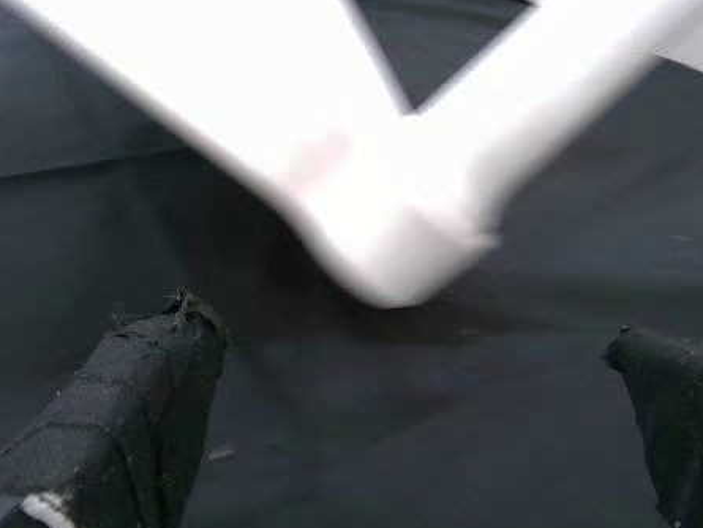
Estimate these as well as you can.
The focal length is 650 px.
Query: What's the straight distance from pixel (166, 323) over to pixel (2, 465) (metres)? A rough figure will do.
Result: 0.03
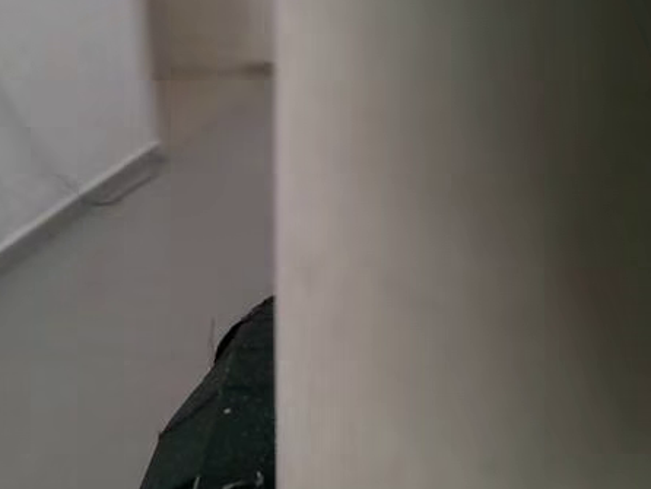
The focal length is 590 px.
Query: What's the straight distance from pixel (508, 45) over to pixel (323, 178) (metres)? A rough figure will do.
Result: 0.02
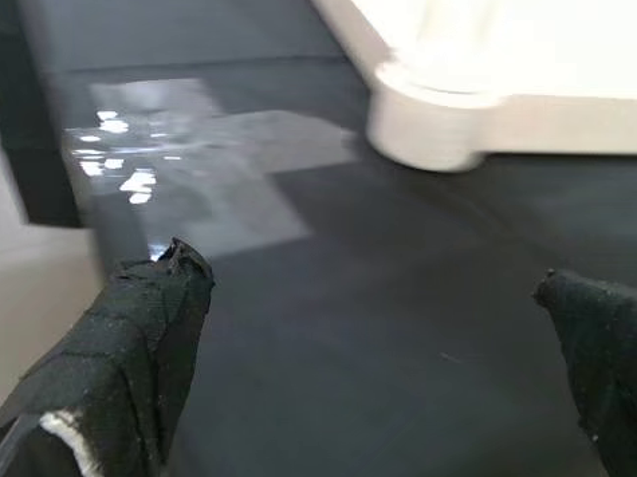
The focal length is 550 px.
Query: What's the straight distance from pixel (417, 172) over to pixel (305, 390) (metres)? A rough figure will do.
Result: 0.15
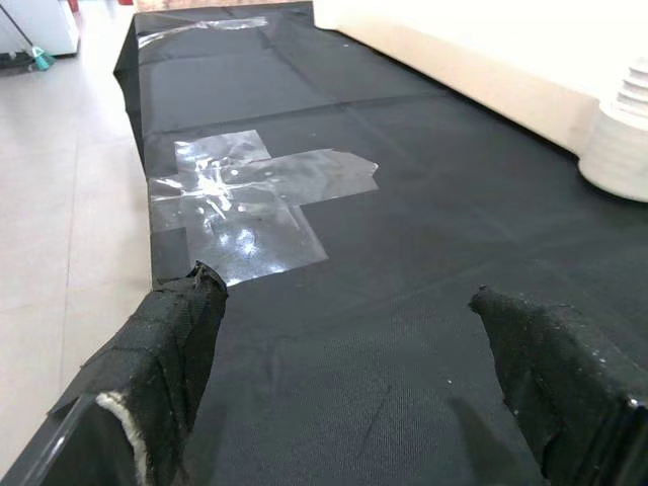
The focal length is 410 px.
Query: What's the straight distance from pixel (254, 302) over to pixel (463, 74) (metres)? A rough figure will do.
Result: 0.34
